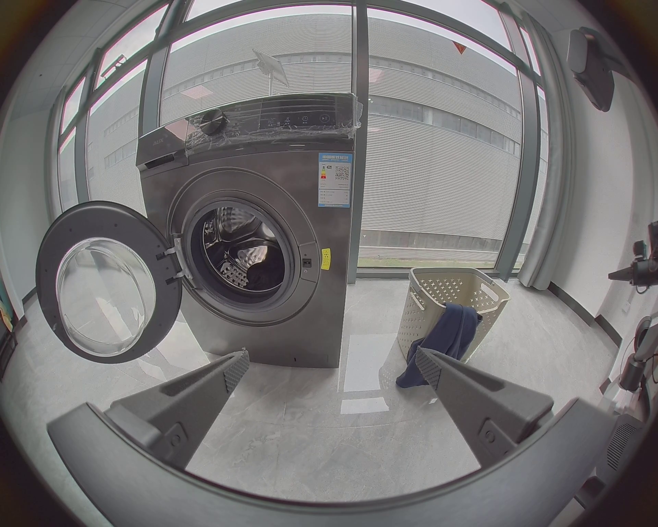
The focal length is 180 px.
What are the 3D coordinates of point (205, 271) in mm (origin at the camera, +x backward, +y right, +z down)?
(-493, -385, 27)

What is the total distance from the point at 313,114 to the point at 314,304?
445 millimetres

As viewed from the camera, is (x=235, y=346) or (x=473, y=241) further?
(x=473, y=241)

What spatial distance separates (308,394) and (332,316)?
32.9cm

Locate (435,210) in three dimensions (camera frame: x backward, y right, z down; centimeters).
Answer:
(-114.1, 77.0, -37.6)

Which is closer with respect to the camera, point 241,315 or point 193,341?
point 241,315

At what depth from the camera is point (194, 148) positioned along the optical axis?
0.972 feet

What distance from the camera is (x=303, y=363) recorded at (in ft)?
2.021

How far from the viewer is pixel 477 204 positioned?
110.7 centimetres

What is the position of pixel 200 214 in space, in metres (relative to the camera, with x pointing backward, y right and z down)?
(-0.378, -0.319, -0.120)

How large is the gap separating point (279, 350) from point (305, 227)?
1.470ft

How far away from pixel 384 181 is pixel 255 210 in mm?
949

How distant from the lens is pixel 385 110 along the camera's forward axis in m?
0.846

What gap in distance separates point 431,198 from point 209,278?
134.5cm

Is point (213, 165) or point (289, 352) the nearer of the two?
point (213, 165)

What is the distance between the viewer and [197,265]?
0.457 m

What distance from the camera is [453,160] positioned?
972 millimetres

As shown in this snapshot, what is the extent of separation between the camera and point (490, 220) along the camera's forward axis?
116.2 centimetres

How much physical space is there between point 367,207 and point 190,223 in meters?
1.002

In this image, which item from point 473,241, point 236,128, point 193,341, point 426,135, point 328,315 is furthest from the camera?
point 473,241

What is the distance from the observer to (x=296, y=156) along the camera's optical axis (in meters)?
0.318

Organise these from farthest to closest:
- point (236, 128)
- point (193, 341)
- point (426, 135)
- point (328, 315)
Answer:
point (426, 135), point (193, 341), point (328, 315), point (236, 128)

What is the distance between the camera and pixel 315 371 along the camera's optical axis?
0.633 meters
